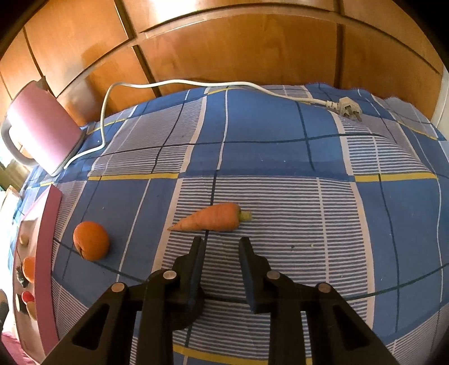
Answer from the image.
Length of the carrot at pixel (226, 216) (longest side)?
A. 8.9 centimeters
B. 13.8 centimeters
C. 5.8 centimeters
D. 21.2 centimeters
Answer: C.
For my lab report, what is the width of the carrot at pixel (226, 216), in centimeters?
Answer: 1.8 centimeters
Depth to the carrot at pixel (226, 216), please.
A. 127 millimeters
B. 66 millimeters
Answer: A.
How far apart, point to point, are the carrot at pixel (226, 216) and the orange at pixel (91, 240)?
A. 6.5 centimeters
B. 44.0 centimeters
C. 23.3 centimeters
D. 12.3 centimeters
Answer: D.
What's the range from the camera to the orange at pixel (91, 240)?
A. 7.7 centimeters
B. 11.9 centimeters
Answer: B.
